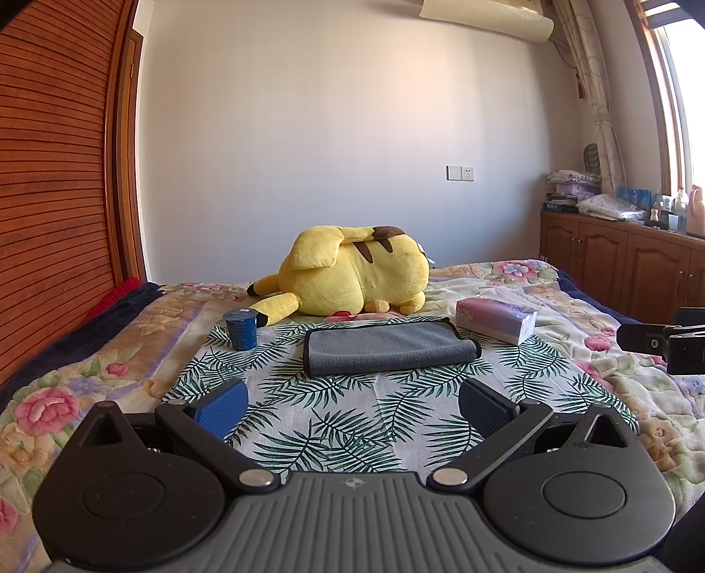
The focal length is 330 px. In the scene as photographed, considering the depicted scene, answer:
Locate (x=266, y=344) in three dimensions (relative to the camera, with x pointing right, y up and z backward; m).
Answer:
(-0.165, -0.073, -0.593)

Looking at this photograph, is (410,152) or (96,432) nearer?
(96,432)

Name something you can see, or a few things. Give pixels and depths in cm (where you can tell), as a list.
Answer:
- slatted wardrobe [53, 176]
- palm-leaf cloth [353, 414]: 38.9 cm
- tissue pack [496, 320]: 57.6 cm
- blue cup [241, 329]: 55.4 cm
- grey towel [388, 348]: 54.5 cm
- yellow plush toy [353, 278]: 77.2 cm

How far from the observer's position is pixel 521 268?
106.9cm

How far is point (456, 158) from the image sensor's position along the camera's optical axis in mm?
1640

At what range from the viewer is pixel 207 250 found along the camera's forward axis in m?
1.691

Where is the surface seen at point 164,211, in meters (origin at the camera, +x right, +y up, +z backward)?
(-1.087, 0.532, -1.588)

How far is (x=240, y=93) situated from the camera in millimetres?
1423

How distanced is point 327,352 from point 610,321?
71.7 centimetres

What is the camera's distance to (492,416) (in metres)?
0.103

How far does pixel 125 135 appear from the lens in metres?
1.293

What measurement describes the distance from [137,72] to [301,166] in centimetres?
124.5

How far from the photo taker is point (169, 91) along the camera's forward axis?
1354 mm

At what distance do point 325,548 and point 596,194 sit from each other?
2.096 meters

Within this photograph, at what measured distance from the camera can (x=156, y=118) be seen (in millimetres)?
1399

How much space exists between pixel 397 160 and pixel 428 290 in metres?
1.006

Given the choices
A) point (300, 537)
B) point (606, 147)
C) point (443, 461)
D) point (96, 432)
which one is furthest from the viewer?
point (606, 147)

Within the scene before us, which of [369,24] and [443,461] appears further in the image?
[369,24]
